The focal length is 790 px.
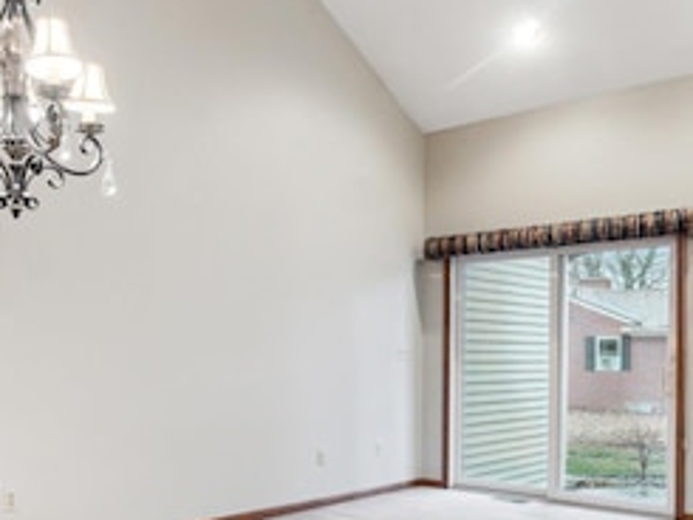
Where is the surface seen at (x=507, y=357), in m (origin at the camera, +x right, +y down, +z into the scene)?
(1.44, 0.93, 7.46)

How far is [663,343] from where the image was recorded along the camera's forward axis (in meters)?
6.57

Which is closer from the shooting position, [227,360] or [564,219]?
[227,360]

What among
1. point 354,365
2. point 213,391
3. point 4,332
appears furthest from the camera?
point 354,365

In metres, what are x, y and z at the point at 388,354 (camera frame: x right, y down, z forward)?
(0.36, 0.90, 7.32)

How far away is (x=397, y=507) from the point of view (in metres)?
6.41

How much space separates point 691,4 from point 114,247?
169 inches

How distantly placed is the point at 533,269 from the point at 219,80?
3293 mm

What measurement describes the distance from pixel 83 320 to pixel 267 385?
1728 mm

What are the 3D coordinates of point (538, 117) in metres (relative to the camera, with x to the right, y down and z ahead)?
(1.61, -1.19, 7.36)

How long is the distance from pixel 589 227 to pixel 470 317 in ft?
4.77

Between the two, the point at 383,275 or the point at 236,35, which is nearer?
the point at 236,35

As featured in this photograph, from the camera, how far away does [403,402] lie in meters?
7.44

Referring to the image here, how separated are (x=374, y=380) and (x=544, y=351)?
1.49 m

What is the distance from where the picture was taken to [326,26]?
7.01 meters

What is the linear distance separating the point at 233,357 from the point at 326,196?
1.74 m

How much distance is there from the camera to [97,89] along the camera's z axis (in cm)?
326

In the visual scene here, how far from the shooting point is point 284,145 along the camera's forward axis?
21.2 ft

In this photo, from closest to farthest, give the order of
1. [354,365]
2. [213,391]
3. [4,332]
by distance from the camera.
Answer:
[4,332] → [213,391] → [354,365]

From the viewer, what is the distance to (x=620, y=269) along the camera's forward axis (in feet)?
22.6

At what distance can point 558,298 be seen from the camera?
7.10m

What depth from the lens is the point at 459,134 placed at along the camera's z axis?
785 cm

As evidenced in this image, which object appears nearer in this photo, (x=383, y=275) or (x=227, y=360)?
(x=227, y=360)
